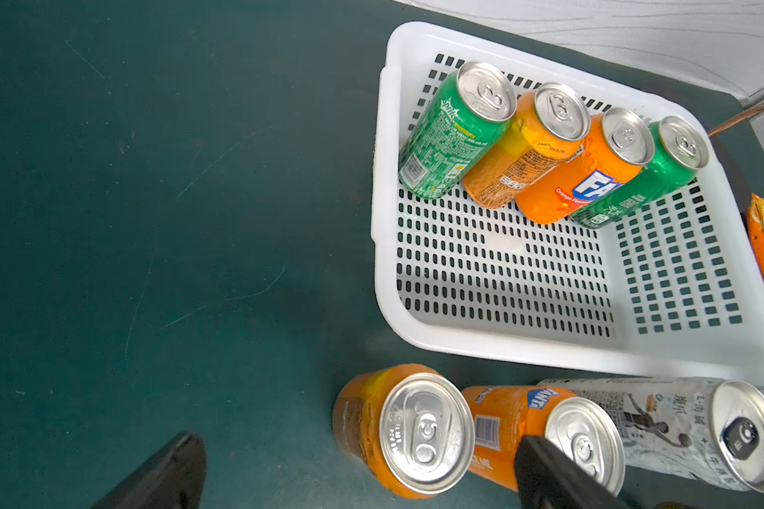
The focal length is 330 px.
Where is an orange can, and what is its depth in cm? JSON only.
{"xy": [403, 427], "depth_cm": 17.2}
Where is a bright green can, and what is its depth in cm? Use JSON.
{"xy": [472, 106], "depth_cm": 25.2}
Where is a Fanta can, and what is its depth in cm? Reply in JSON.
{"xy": [515, 412], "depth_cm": 20.9}
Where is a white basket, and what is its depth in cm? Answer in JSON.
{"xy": [640, 295], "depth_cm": 34.9}
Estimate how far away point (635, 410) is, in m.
0.22
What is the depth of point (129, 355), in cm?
25.0
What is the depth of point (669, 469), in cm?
20.5
